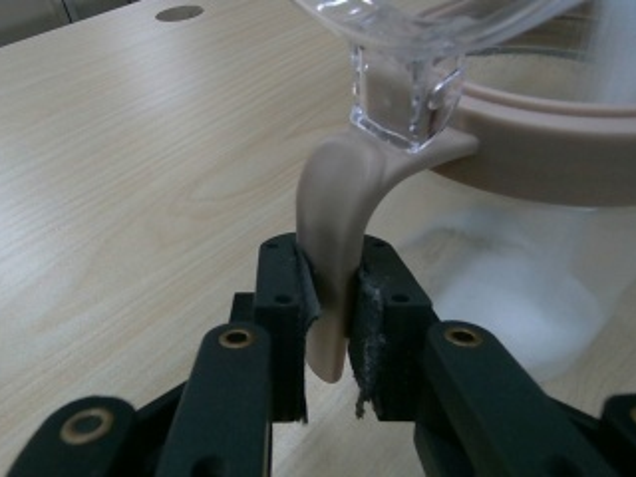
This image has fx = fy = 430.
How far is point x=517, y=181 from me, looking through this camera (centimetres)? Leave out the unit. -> 6.9
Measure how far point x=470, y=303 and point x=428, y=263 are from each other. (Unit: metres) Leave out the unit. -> 0.023
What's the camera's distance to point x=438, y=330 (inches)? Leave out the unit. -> 2.8
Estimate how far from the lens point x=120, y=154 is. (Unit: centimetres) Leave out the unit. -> 24.6
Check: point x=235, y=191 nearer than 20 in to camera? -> Yes
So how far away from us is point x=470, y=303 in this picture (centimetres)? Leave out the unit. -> 16.6
